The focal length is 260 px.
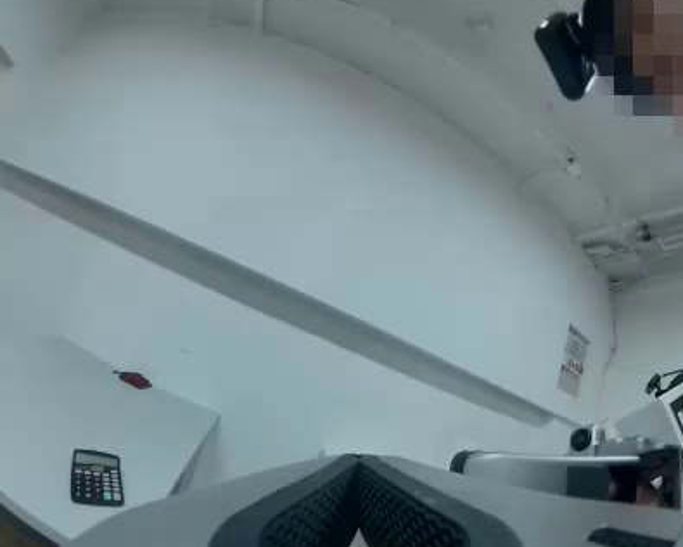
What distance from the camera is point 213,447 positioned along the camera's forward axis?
3.076 ft

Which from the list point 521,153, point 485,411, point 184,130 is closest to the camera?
point 184,130

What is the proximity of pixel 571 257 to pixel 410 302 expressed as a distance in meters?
1.41

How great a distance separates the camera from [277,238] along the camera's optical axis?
108.2 centimetres

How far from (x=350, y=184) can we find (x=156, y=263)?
95.2 centimetres

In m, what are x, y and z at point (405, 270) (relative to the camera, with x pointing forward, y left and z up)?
(1.177, -0.290, 0.016)

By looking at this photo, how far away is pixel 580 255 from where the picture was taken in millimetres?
1562

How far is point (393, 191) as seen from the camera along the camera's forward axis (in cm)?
125.8

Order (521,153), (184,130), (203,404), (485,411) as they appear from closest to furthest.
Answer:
(203,404) → (184,130) → (485,411) → (521,153)

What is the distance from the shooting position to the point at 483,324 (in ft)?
4.01

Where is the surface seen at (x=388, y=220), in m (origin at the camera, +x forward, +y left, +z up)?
(1.213, -0.213, 0.247)

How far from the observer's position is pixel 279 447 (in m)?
1.00

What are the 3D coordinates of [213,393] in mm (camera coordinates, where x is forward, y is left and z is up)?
(997, 571, -508)

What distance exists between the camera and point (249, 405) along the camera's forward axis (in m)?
1.02

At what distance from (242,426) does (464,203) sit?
1.57 metres

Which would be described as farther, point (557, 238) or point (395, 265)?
point (557, 238)

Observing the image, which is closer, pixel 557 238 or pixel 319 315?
pixel 319 315

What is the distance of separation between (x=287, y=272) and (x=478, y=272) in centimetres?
95.1

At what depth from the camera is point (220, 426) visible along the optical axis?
3.183 ft

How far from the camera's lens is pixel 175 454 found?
1.848 ft

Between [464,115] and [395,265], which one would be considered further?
[464,115]

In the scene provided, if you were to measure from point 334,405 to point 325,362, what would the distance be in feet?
0.69

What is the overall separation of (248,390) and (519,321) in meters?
1.48
